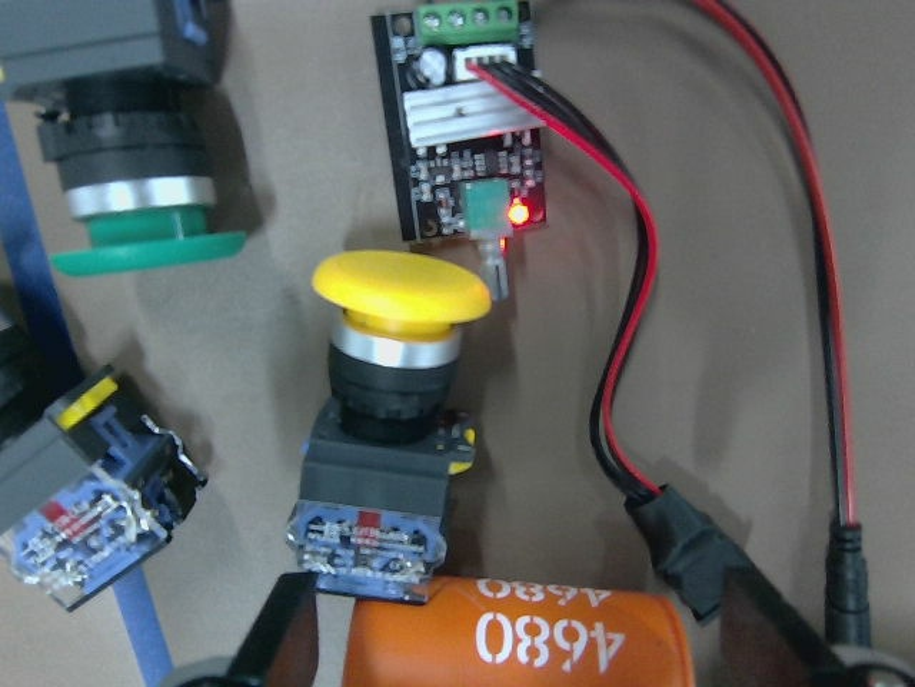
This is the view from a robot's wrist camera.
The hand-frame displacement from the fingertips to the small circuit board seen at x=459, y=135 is 1 inch left, 4 inches up and 0 inches back.
